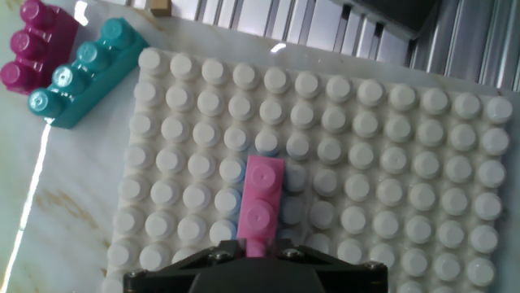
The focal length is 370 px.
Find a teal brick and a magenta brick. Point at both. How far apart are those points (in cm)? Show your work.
Teal brick: at (85, 73), depth ≈ 36.9 cm
Magenta brick: at (36, 42), depth ≈ 36.3 cm
Offset across the image ≈ 5.4 cm
Depth offset = 36.9 − 36.3 = 0.6 cm
Distance = √(offset across the image² + depth offset²) = √(5.4² + 0.6²) = 5.4 cm
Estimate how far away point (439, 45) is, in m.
0.42
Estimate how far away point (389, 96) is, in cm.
37.1
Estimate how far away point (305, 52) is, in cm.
41.3
